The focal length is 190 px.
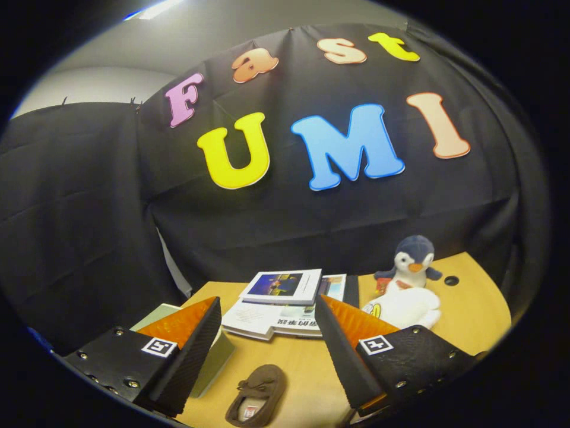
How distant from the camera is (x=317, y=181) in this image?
67.8 cm

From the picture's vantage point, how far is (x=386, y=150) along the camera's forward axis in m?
0.57

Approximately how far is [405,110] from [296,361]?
939 millimetres

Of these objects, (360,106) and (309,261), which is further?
(309,261)

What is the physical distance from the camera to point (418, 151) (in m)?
0.53

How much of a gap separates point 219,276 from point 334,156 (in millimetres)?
826

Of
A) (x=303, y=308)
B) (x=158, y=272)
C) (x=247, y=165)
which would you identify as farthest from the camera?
(x=158, y=272)

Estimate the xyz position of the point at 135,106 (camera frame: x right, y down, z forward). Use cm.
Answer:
(-110.7, -97.6, 92.3)

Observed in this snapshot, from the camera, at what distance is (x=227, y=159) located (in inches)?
30.41

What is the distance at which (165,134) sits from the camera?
0.88 metres

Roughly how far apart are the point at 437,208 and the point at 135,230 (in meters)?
1.44

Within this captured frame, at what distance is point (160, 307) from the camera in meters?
0.41

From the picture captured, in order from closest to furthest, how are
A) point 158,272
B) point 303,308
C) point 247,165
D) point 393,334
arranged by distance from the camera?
point 393,334
point 303,308
point 247,165
point 158,272

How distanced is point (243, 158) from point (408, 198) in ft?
2.13

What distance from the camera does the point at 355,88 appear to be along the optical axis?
549 mm

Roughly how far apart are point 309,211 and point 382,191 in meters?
0.28

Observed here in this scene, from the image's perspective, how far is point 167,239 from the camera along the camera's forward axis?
3.262 feet

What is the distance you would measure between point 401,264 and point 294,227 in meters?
0.43

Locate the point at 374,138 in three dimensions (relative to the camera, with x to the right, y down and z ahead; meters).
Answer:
(0.312, -0.298, 0.579)

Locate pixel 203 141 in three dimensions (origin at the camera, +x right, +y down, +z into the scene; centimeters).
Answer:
(-37.0, -38.9, 79.1)

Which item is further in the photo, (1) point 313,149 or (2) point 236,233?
(2) point 236,233

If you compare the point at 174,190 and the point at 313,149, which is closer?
the point at 313,149

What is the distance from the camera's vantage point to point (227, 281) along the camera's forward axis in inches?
35.53
